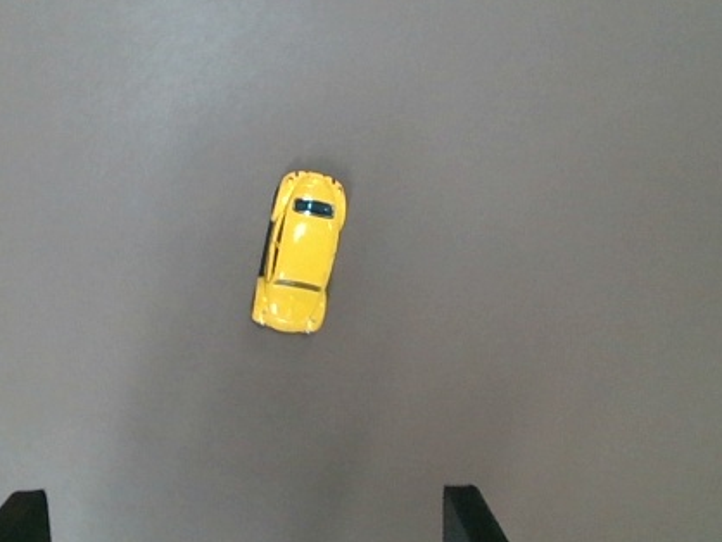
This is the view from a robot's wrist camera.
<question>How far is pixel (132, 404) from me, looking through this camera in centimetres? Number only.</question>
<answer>44.9</answer>
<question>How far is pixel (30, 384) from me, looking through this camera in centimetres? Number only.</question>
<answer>43.3</answer>
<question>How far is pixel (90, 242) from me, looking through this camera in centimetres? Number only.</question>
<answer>42.2</answer>
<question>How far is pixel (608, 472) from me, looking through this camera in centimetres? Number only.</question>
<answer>52.6</answer>
